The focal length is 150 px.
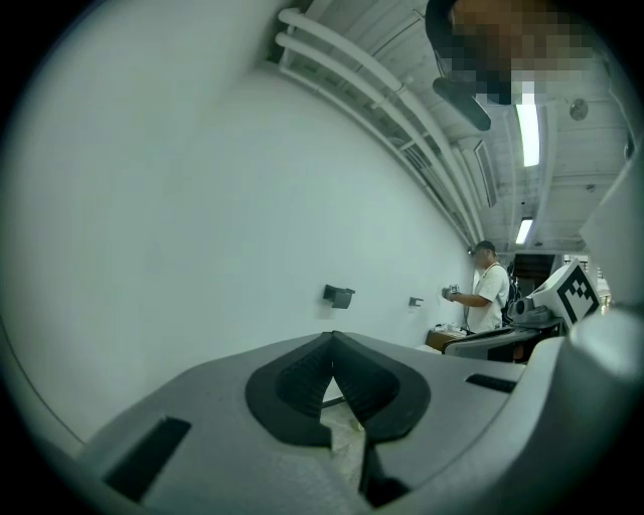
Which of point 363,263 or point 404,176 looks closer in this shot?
point 363,263

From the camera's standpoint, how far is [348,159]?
3.408 feet

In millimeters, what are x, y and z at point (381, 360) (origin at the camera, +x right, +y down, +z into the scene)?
(29, 54, 69)

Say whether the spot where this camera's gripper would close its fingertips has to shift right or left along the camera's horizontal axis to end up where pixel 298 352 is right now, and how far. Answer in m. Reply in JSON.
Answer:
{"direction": "left", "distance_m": 0.025}

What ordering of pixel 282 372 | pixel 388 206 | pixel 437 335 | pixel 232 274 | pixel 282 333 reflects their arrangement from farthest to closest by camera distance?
pixel 437 335 > pixel 388 206 > pixel 282 333 > pixel 232 274 > pixel 282 372

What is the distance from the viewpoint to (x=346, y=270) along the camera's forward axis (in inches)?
41.32

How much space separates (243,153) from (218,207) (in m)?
0.335

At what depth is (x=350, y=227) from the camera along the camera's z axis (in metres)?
1.059

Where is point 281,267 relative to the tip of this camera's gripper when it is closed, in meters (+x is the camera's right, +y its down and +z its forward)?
(-0.256, -0.007, 0.708)

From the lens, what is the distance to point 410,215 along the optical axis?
1475 millimetres

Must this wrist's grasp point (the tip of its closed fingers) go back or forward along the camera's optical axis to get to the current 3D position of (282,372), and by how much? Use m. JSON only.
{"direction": "back", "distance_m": 0.048}

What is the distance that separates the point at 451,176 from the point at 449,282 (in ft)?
5.923

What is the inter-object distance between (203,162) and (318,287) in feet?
3.137

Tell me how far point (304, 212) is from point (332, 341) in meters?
0.856

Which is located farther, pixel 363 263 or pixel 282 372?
pixel 363 263

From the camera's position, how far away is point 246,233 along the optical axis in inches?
28.24

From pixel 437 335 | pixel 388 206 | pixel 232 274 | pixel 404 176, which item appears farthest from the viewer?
pixel 437 335

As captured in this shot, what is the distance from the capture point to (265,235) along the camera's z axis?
0.767 meters

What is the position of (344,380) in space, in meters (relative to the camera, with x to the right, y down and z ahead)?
(0.012, 0.083, 0.087)

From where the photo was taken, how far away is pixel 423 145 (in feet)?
3.527

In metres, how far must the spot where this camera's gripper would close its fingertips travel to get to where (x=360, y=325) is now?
1.171

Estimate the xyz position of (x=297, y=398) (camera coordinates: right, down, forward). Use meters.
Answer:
(-0.017, 0.082, 0.070)

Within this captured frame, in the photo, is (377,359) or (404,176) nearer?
(377,359)

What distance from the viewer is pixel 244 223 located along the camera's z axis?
2.327 feet

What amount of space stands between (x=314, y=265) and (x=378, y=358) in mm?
857

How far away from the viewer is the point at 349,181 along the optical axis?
1046 mm

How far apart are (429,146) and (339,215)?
1.165m
